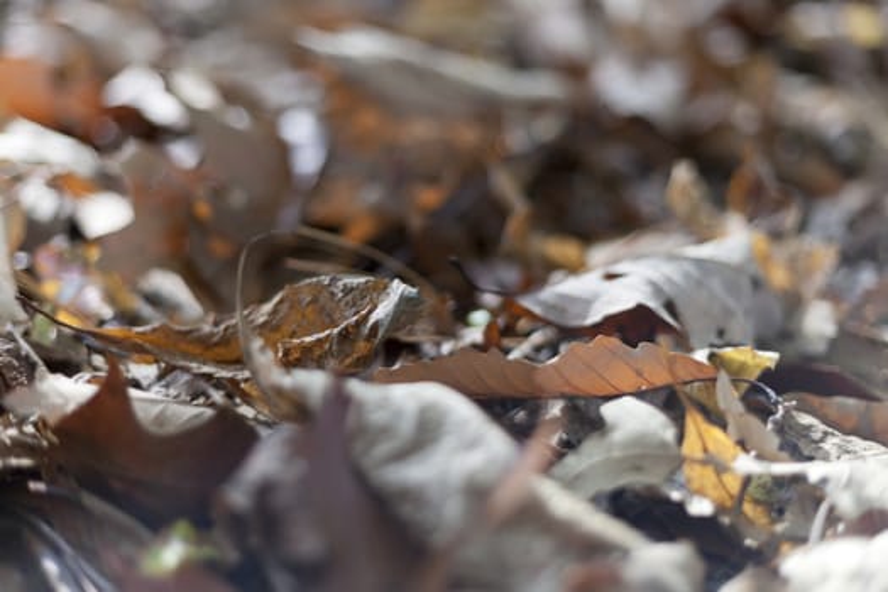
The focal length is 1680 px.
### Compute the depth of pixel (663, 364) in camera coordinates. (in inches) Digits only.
16.7

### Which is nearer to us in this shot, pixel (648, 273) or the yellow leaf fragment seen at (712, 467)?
yellow leaf fragment seen at (712, 467)

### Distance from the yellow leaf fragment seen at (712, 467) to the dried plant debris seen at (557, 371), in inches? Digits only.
1.9

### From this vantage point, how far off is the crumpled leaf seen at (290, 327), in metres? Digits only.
0.443

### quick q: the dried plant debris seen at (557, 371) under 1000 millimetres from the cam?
yes

